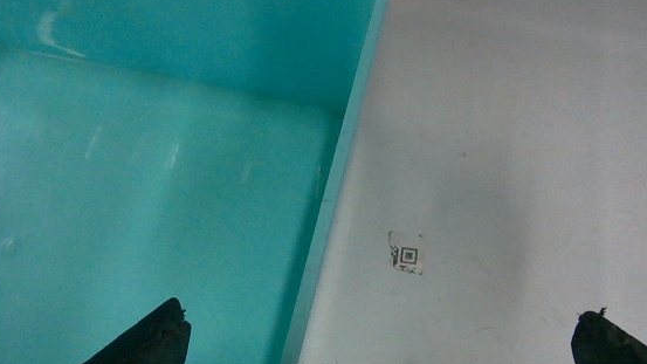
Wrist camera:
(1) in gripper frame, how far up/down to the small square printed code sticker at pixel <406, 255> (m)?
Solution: down: 0.059
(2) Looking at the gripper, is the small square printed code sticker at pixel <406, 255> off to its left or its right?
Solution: right
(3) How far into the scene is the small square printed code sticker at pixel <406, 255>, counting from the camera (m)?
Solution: 0.221
